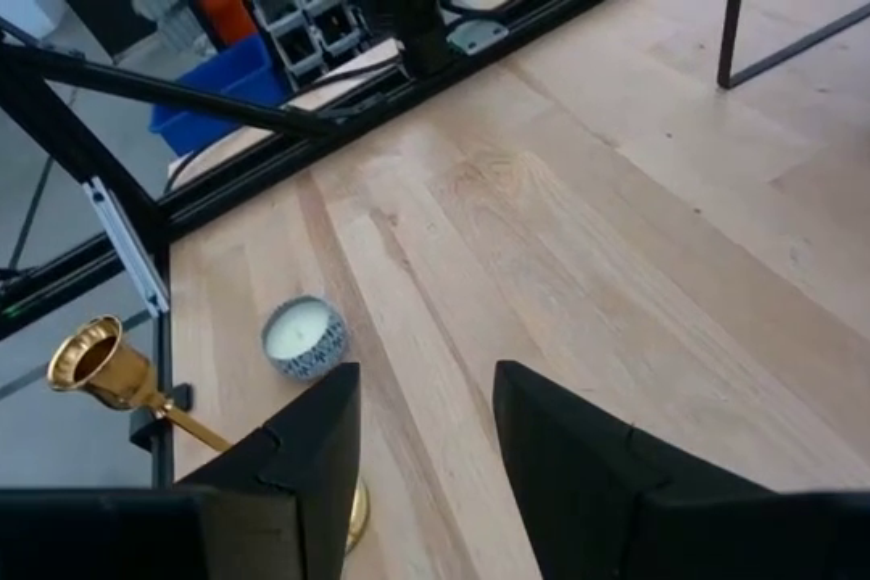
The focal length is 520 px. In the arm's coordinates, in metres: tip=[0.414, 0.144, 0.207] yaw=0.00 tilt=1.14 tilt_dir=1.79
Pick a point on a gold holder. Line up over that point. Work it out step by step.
Gold holder: pixel (123, 379)
Where the gripper would land: below the picture
Offset right in the picture ≈ -0.128 m
Offset up in the picture ≈ 0.048 m
Picture right, in the arm's axes = (cos(yaw), sin(yaw)) = (cos(0.00), sin(0.00)) = (1.000, 0.000)
Picture up, in the arm's axes = (-sin(yaw), cos(yaw)) = (0.000, 1.000)
Move = offset right × picture right + offset up × picture up = -0.128 × (1.000, 0.000) + 0.048 × (0.000, 1.000) = (-0.128, 0.048) m
Target = tip + move = (0.414, 0.144) + (-0.128, 0.048) = (0.286, 0.192) m
Length of the move = √((-0.128)² + 0.048²) = 0.137 m
Lined up to begin with (within 0.02 m)? 0.137 ≥ 0.02, so no
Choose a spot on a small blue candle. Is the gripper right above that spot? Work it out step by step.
Small blue candle: pixel (300, 335)
Where the gripper would land: below the picture
Offset right in the picture ≈ -0.150 m
Offset up in the picture ≈ 0.171 m
Picture right, in the arm's axes = (cos(yaw), sin(yaw)) = (cos(0.00), sin(0.00)) = (1.000, 0.000)
Picture up, in the arm's axes = (-sin(yaw), cos(yaw)) = (0.000, 1.000)
Move = offset right × picture right + offset up × picture up = -0.150 × (1.000, 0.000) + 0.171 × (0.000, 1.000) = (-0.150, 0.171) m
Target = tip + move = (0.414, 0.144) + (-0.150, 0.171) = (0.264, 0.315) m
Length of the move = √((-0.150)² + 0.171²) = 0.227 m
Lined up (within 0.02 m)? 0.227 ≥ 0.02, so no
